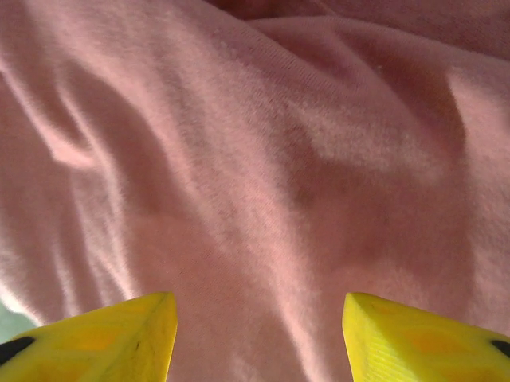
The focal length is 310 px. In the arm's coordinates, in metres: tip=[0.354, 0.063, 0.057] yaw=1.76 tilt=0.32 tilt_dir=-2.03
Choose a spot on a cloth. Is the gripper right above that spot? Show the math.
Cloth: at (263, 159)
Where the gripper would land: (269, 265)
Error right in the picture ≈ -0.002 m
Error up in the picture ≈ 0.038 m
Picture right, in the arm's axes = (cos(yaw), sin(yaw)) = (cos(1.76), sin(1.76)) = (-0.188, 0.982)
Picture up, in the arm's axes = (-sin(yaw), cos(yaw)) = (-0.982, -0.188)
Move = error right * picture right + error up * picture up = -0.002 * (-0.188, 0.982) + 0.038 * (-0.982, -0.188) = (-0.037, -0.009) m
New position = tip + move = (0.354, 0.063) + (-0.037, -0.009) = (0.317, 0.054) m
Length of the move = sqrt((-0.037)^2 + (-0.009)^2) = 0.038 m
Lined up (within 0.02 m)? 0.038 >= 0.02, so no
